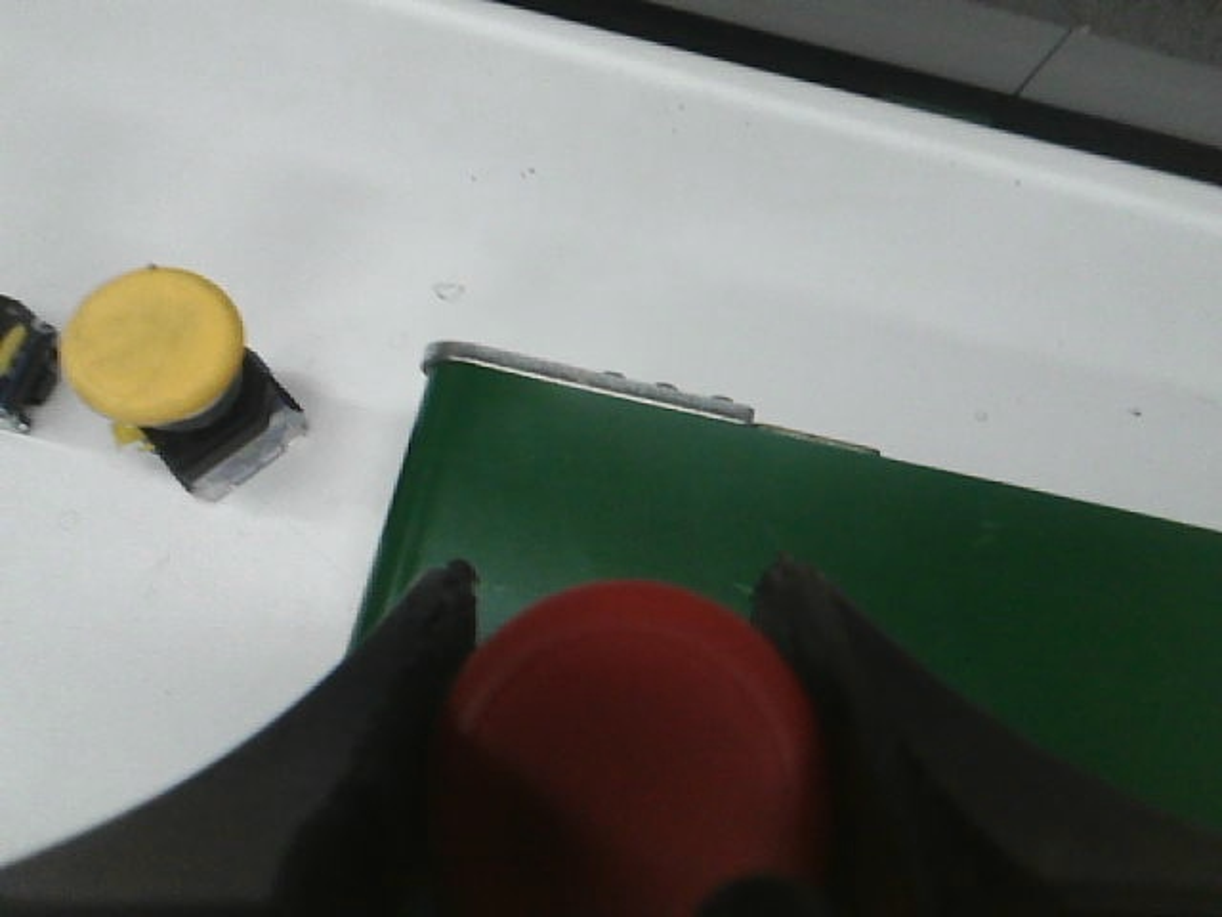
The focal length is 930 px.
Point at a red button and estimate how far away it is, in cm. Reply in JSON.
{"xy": [631, 755], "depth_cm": 9.2}
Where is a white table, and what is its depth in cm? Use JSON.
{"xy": [764, 230], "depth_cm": 32.4}
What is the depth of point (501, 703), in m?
0.095
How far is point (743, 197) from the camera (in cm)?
32.7
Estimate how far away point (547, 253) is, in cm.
31.1
